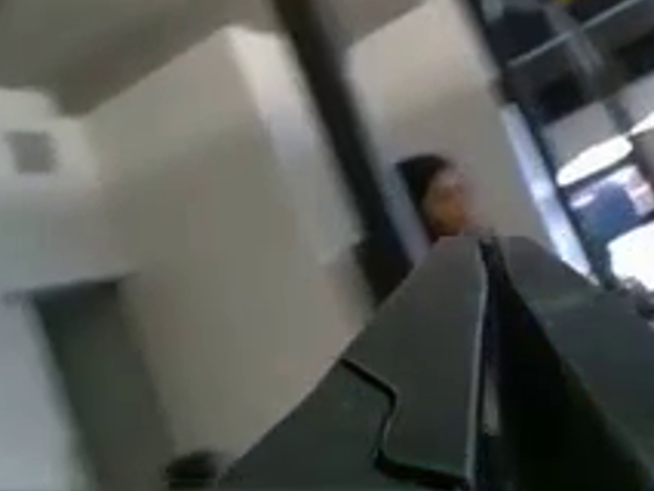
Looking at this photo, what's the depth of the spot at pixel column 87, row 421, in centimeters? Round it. 393 cm
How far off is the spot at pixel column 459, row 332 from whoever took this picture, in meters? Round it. 0.08 m
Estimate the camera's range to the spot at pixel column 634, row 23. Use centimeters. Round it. 366 cm
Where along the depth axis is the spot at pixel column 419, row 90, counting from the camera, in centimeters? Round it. 390 cm
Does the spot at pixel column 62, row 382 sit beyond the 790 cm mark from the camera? No
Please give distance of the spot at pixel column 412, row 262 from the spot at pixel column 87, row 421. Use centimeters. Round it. 330 cm
